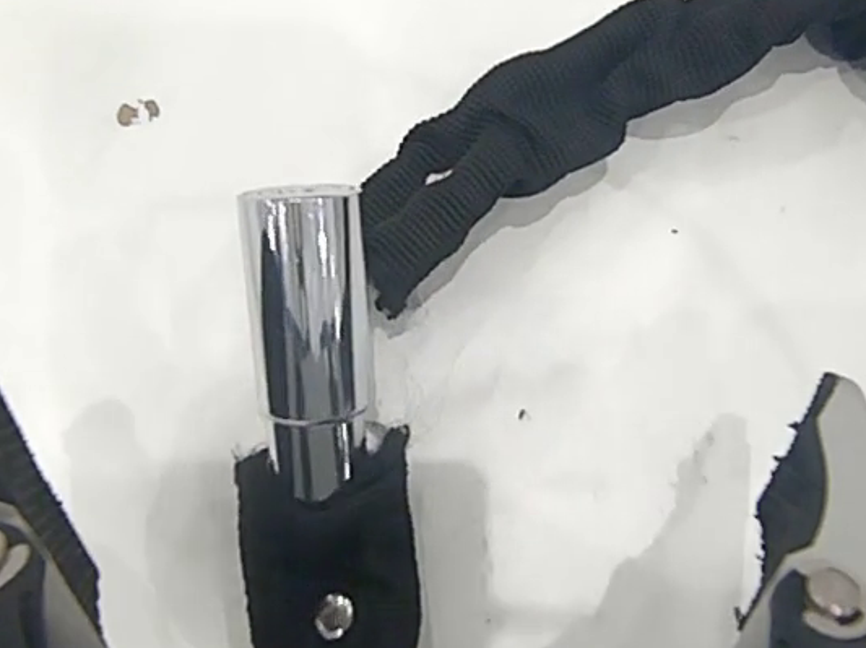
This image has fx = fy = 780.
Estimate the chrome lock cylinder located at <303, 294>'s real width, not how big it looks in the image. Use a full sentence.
The real width of the chrome lock cylinder located at <303, 294> is roughly 0.017 m.
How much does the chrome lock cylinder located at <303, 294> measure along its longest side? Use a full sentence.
Based on the photo, the length of the chrome lock cylinder located at <303, 294> is estimated at 0.047 m.
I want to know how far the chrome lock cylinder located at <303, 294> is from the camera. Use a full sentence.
In camera coordinates, the chrome lock cylinder located at <303, 294> has a depth of 0.113 m.
